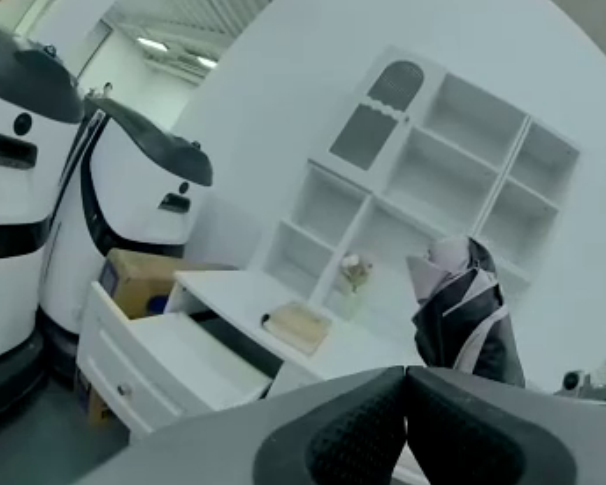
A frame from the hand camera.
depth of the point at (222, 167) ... 157.5 centimeters
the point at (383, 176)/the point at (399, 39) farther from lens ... the point at (399, 39)
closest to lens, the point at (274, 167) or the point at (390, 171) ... the point at (390, 171)
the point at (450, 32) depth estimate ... 118.7 centimeters
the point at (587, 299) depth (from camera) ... 81.5 centimeters
